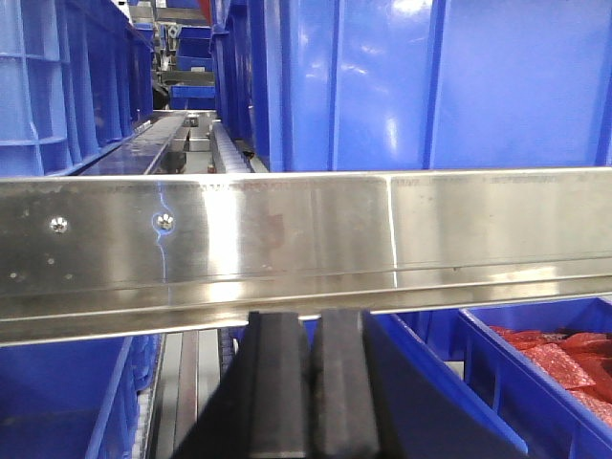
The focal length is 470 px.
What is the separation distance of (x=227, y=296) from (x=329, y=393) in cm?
21.0

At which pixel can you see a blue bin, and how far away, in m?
(430, 86), 0.311 m

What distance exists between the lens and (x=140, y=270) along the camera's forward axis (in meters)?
0.27

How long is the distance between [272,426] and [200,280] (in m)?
0.21

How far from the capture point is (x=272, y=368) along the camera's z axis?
9.1cm

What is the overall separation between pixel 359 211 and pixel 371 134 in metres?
0.06

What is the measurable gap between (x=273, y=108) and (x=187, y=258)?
0.373 feet

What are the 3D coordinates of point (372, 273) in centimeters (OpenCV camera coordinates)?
(4.5, 3.8, 30.3)

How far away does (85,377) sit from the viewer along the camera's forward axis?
87.9 centimetres

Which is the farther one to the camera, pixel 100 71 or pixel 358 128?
pixel 100 71

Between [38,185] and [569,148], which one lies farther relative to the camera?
[569,148]

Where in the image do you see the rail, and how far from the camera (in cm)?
[306, 240], 29.0 cm

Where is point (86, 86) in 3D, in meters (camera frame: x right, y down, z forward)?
(-0.194, -0.114, 0.426)

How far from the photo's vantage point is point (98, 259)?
26.4 cm

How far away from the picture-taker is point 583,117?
350mm

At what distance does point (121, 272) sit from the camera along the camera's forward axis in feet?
0.88

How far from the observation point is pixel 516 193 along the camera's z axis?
1.032ft

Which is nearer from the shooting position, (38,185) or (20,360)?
(38,185)

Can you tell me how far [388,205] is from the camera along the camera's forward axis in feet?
0.98
